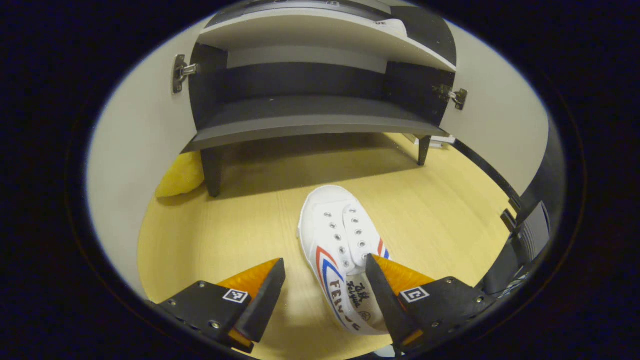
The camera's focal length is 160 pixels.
**Question:** the shoe cabinet seen at (310, 122) vs the white shoe seen at (343, 255), which is further away
Tell me briefly.
**Answer:** The farther one is the shoe cabinet.

**Question:** How far are point (230, 80) and the shoe cabinet seen at (310, 122) from each other? Tell me briefly.
**Answer:** 30.6 cm or so.

**Question:** The floor seen at (239, 220) is how far from the camera? Tell me briefly.
**Answer:** That's 21.7 cm.

**Question:** What is the true 3D distance from the white shoe seen at (343, 255) to point (325, 271)? Tell me briefly.
**Answer:** Roughly 2.8 cm.

**Question:** how far point (312, 117) from the floor seen at (239, 220)
Tell me briefly.
**Answer:** roughly 20.5 cm

**Question:** Could you estimate how far point (300, 186) is from the camera? Tell me briefly.
**Answer:** It's 28.0 cm away.

**Question:** Point (325, 271) vs point (363, 170), which is nearer the lens? Tell me briefly.
**Answer:** Point (325, 271) is closest.

**Question:** Which is nearer to the camera, would you say: point (242, 93) or point (312, 117)? Tell me briefly.
**Answer:** Point (312, 117) is closer to the camera.

